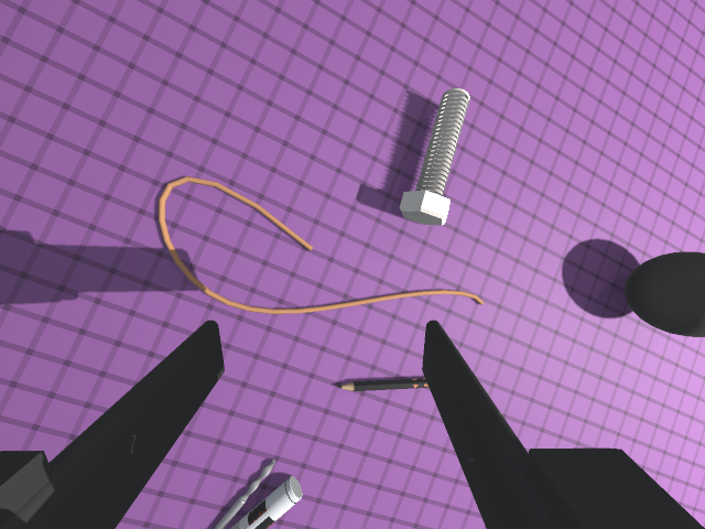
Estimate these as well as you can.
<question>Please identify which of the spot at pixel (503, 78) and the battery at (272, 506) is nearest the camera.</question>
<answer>The closer one is the battery at (272, 506).</answer>
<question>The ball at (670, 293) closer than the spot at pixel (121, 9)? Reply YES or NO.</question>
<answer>NO.</answer>
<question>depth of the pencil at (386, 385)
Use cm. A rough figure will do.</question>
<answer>Maybe 19 cm.</answer>
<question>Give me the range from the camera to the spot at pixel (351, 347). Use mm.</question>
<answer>192 mm from the camera.</answer>
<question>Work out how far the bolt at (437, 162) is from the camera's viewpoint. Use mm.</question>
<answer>Roughly 178 mm.</answer>
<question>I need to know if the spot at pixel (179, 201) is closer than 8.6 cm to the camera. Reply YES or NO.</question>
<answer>NO.</answer>
